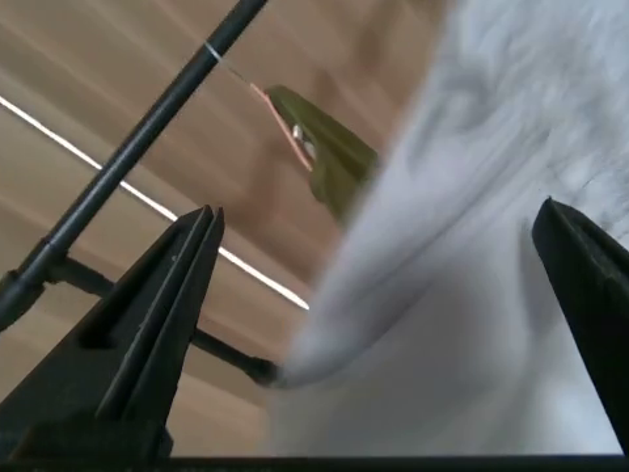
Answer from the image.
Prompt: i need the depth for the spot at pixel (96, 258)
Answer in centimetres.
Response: Depth: 70 cm.

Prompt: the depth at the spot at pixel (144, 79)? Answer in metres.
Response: It's about 0.65 m away.

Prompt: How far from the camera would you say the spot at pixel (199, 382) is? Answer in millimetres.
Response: About 828 mm.

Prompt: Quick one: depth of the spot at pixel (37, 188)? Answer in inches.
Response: It's roughly 24 in from the lens.

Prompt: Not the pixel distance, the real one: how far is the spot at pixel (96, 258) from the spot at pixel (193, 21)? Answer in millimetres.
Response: I get 400 mm.

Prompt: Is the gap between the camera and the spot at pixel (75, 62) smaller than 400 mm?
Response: no

